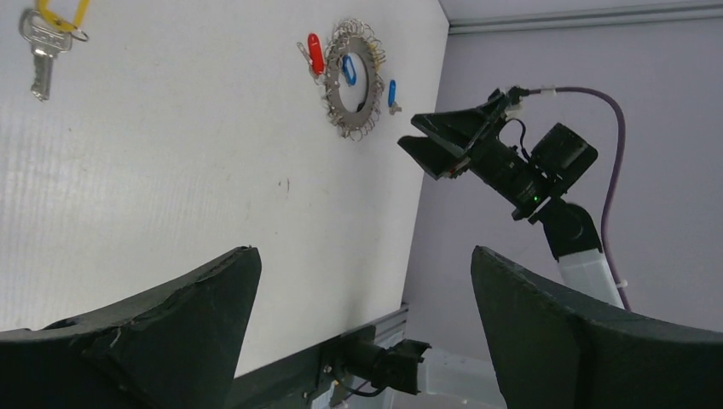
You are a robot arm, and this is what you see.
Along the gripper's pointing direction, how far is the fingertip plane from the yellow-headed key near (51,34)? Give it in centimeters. 15.5
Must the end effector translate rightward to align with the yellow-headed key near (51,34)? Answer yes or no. No
